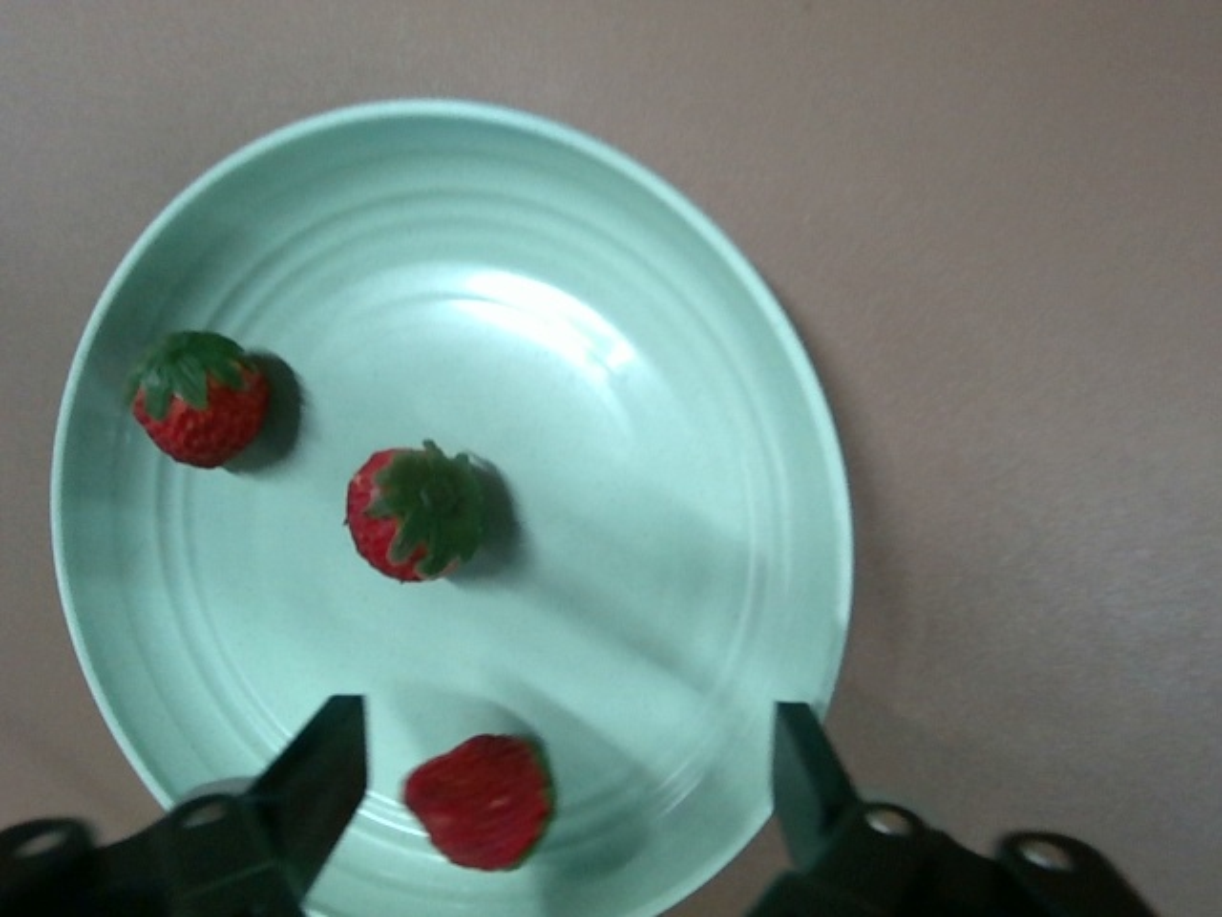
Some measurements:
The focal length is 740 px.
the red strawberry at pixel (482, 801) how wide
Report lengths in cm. approx. 3.1 cm
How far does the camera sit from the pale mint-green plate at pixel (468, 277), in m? approx. 0.179 m
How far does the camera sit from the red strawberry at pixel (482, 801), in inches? approx. 6.8 in
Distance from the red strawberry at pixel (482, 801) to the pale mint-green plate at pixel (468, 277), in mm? approx. 125 mm
